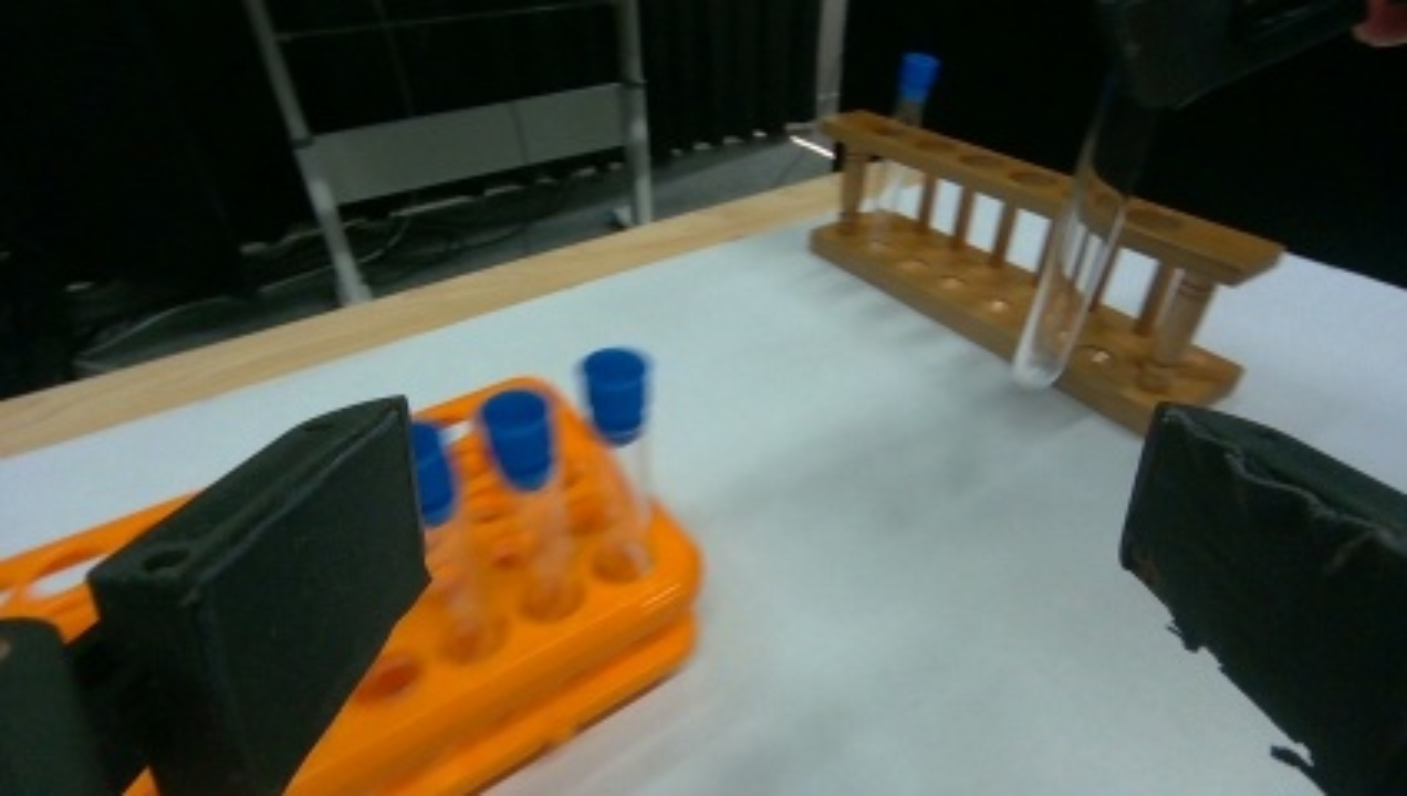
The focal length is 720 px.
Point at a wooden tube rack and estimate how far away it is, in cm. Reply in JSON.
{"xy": [1139, 366], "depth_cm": 33.9}
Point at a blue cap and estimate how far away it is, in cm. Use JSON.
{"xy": [618, 369], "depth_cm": 16.6}
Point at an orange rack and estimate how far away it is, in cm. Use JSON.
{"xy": [452, 714], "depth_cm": 17.4}
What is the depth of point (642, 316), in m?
0.413
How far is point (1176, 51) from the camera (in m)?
0.148
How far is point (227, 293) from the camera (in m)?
1.490
